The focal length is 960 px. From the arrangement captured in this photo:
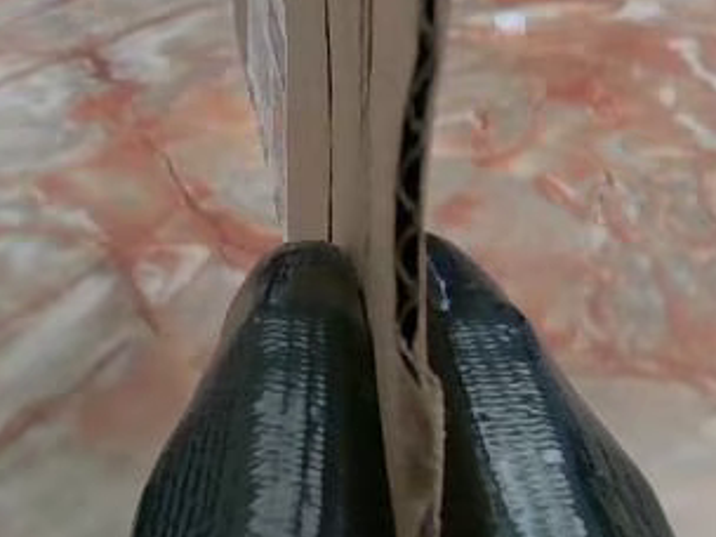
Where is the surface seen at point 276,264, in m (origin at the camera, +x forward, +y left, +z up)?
(0.089, 0.008, 0.001)

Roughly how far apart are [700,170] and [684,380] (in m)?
0.133

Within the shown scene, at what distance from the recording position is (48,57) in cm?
65.8

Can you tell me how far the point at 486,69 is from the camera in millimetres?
510

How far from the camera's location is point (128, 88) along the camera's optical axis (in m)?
0.568

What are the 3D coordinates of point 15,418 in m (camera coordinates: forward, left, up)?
(0.300, 0.110, -0.047)

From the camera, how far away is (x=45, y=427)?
0.294 metres

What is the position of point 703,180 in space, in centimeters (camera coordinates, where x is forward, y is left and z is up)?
(37.4, -13.3, 3.5)

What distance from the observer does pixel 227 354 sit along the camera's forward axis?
7.6 cm

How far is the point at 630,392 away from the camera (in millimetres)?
275

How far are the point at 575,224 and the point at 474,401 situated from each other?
0.981 ft

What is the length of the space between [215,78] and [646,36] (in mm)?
248

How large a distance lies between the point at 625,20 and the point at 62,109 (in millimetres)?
336

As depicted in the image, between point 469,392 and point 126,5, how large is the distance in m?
0.747

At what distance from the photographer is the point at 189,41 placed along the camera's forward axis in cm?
64.0

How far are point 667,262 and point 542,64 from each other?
8.15 inches

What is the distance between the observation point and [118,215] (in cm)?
41.5

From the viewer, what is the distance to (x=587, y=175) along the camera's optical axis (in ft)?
1.279
